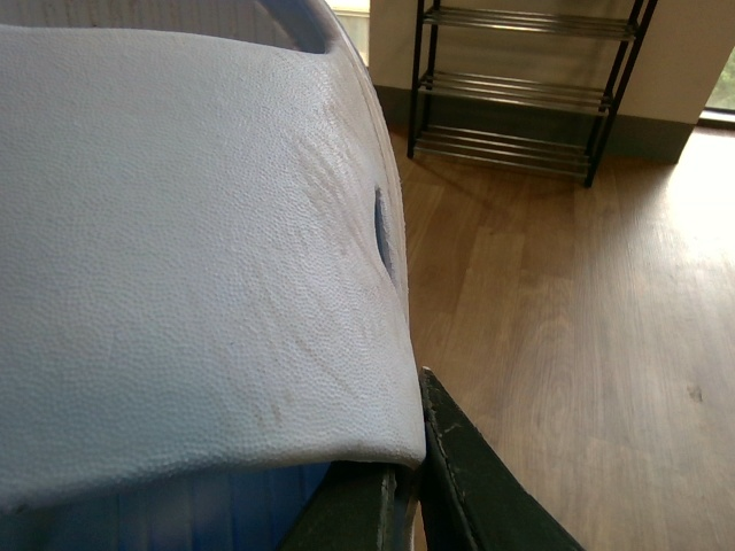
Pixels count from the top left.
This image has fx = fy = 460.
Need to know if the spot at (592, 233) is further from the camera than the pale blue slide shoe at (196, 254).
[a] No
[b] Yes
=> [b] Yes
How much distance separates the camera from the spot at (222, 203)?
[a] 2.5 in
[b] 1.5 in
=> [a] 2.5 in
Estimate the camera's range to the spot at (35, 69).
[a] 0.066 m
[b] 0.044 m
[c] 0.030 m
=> [a] 0.066 m
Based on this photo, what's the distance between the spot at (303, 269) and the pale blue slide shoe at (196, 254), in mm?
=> 14 mm
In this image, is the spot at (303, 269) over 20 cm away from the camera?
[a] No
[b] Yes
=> [a] No
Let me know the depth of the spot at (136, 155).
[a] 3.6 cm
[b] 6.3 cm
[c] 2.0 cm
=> [b] 6.3 cm
